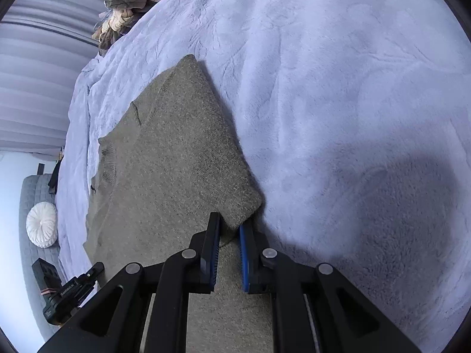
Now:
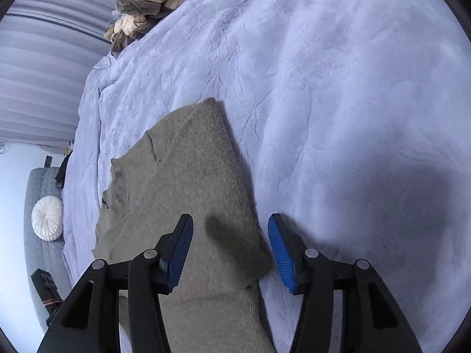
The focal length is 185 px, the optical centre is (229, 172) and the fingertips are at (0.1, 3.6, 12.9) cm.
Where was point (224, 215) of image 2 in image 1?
[207, 151]
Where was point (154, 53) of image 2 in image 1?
[140, 36]
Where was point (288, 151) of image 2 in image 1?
[264, 79]
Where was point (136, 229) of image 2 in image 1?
[121, 201]
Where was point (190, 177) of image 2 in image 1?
[172, 127]
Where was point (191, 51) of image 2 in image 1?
[174, 26]
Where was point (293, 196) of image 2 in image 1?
[274, 118]
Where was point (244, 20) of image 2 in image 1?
out of view
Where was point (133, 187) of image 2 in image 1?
[119, 161]
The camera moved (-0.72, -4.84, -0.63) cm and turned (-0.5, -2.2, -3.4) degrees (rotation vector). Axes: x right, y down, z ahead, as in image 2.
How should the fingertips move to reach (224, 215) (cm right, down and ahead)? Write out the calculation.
In image 1: (207, 151)
Lens distortion: small
Corrected for the turn = (207, 151) rotated by (0.5, 2.2, 3.4) degrees = (215, 148)
Parallax in y = 148 - 215 = -67 px
Pixels from centre = 148 - 172 = -24 px
Depth = (focal length * move down - pixels from centre * move ahead) / parallax = (185 * (-4.84) - (-24) * (-0.63)) / (-67) = (-895.4 - 15.12) / (-67) = -910.52 / (-67) = 13.6 cm
Right of the camera: about -0.3 cm
Down from the camera: about 3.3 cm
Offset = (right, down, depth) - fingertips = (-0.3, 3.3, 13.6) - (0.1, 3.6, 12.9) = (-0.4, -0.3, 0.7) cm
Would the fingertips close on that exact spot? maybe
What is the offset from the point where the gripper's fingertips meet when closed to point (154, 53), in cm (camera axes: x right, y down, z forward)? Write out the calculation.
In image 1: (140, 36)
Lens distortion: too large to triangulate
Estimated depth: about 22.4 cm
Right of the camera: about -11.6 cm
Down from the camera: about -18.3 cm
Offset = (right, down, depth) - fingertips = (-11.6, -18.3, 22.4) - (0.1, 3.6, 12.9) = (-11.7, -21.9, 9.5) cm
Would the fingertips close on that exact spot? no
